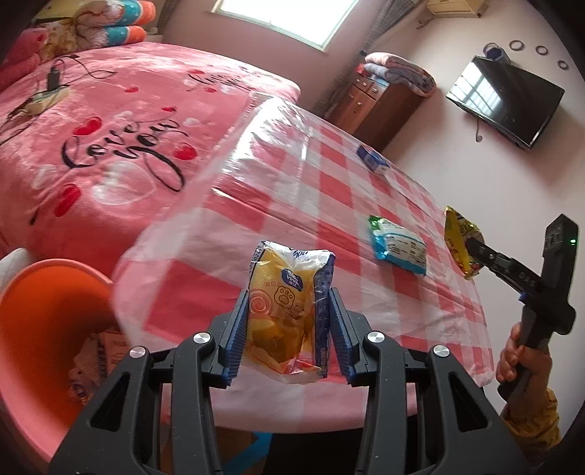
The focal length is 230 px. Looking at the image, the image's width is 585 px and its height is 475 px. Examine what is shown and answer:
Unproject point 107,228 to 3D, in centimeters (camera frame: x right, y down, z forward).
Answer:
(-22.2, -1.3, 20.8)

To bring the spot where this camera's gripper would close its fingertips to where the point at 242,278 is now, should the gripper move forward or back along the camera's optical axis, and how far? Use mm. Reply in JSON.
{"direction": "forward", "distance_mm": 33}

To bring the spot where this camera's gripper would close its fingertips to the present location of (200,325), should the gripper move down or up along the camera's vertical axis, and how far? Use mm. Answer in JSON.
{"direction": "down", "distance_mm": 21}

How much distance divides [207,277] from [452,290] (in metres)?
0.40

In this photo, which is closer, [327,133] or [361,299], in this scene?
[361,299]

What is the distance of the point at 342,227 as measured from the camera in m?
0.26

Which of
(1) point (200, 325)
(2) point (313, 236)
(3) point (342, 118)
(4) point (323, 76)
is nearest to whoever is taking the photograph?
(1) point (200, 325)

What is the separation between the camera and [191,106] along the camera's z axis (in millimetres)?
486

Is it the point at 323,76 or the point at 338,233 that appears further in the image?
the point at 323,76

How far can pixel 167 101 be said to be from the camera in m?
0.47

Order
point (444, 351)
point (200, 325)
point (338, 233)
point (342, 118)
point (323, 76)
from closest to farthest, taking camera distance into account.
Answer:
point (444, 351), point (200, 325), point (338, 233), point (342, 118), point (323, 76)

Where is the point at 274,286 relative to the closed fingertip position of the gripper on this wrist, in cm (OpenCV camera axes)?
(-0.7, -1.0, -1.5)

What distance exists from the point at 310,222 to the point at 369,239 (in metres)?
0.09

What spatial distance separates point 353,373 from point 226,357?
0.149 feet

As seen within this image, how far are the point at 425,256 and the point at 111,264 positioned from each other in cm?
41.6

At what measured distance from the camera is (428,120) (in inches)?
46.06

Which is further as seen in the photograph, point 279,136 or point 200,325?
point 279,136

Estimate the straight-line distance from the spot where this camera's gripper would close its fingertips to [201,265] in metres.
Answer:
0.07

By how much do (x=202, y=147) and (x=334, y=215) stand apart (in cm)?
30.5

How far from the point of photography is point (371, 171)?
1.438 feet

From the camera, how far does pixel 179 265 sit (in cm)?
14.4

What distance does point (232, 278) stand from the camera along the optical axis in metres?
0.16

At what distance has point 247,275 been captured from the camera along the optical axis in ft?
0.55

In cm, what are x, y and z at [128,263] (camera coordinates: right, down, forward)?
(-14.1, 2.2, 15.9)

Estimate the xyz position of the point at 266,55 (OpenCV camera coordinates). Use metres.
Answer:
(-0.249, -2.065, 1.892)

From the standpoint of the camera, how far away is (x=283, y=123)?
378mm

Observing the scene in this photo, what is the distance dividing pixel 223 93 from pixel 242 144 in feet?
1.74
